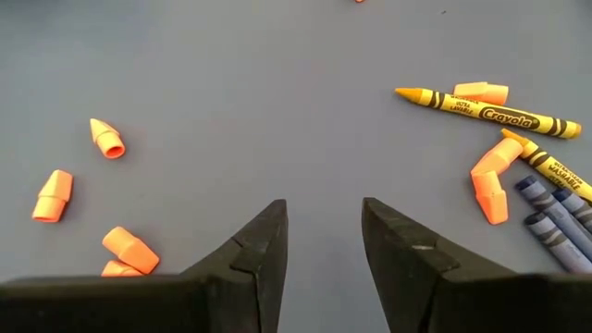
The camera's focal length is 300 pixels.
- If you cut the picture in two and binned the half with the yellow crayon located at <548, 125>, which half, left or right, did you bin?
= right
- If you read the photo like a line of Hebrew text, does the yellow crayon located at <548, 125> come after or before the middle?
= before
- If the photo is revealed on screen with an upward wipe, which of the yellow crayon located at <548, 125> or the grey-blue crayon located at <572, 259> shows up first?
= the grey-blue crayon
